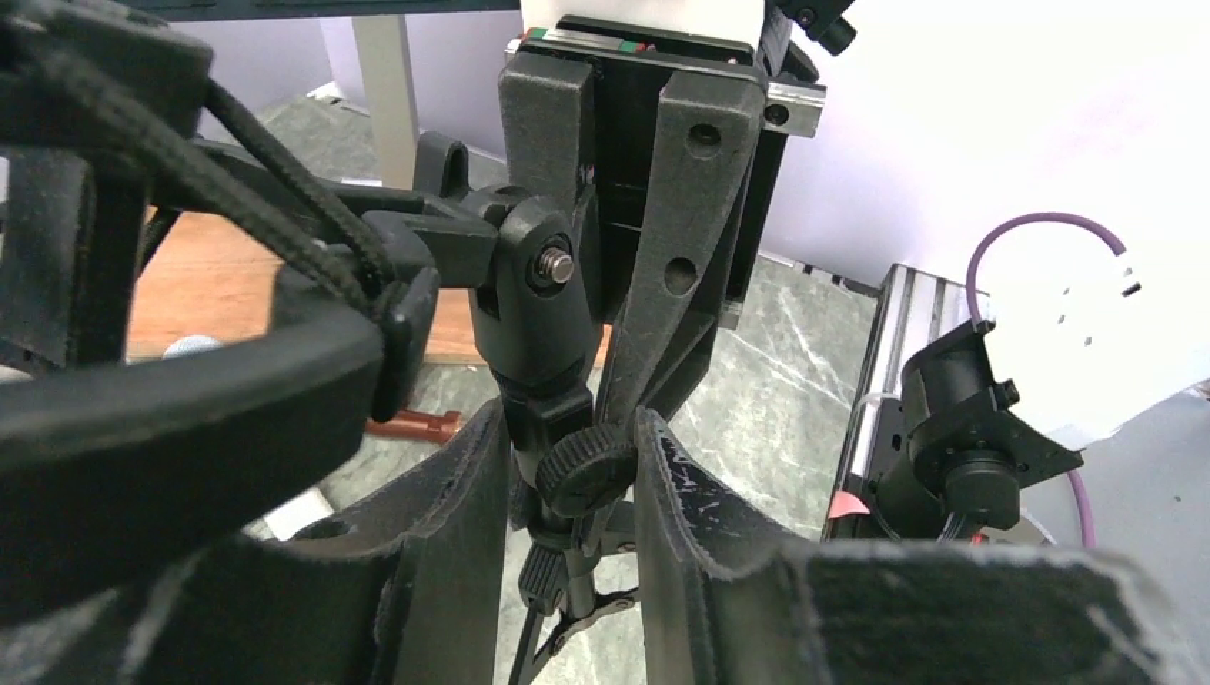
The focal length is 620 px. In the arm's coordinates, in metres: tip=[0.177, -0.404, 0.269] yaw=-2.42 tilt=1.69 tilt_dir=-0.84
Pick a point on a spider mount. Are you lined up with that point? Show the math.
Spider mount: at (540, 323)
Where the gripper would land if lowered vertically: (578, 418)
Offset right in the picture ≈ -0.009 m
Offset up in the picture ≈ -0.008 m, after correcting for the viewing angle (in raw pixels, the point is above the landing spot)
Picture right, in the arm's axes = (cos(yaw), sin(yaw)) = (cos(-2.42), sin(-2.42)) = (-0.751, -0.661)
Picture up, in the arm's axes = (-sin(yaw), cos(yaw)) = (0.661, -0.751)
Move = offset right · picture right + offset up · picture up = -0.009 · (-0.751, -0.661) + (-0.008) · (0.661, -0.751) = (0.001, 0.012) m
Target = tip + move = (0.177, -0.404) + (0.001, 0.012) = (0.178, -0.392) m
Distance to move = √(0.001² + 0.012²) = 0.012 m
Lined up (within 0.02 m)? 0.012 < 0.02, so yes
